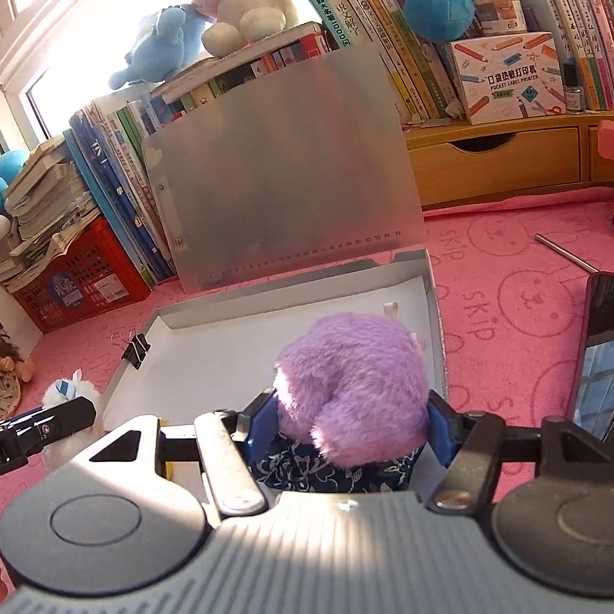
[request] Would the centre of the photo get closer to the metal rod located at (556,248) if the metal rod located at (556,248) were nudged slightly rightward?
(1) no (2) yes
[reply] 1
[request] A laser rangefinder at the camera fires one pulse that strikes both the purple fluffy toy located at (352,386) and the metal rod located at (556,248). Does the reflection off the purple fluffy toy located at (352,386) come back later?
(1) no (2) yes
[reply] 1
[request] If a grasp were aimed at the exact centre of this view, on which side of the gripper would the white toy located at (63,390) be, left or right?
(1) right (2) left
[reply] 2
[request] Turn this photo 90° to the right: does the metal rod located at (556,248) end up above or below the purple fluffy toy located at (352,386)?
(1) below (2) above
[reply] 1
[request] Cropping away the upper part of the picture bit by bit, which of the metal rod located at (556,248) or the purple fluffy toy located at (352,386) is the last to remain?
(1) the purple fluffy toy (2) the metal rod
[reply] 1
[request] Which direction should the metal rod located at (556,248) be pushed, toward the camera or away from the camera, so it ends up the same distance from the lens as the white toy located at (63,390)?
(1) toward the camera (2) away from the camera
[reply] 1
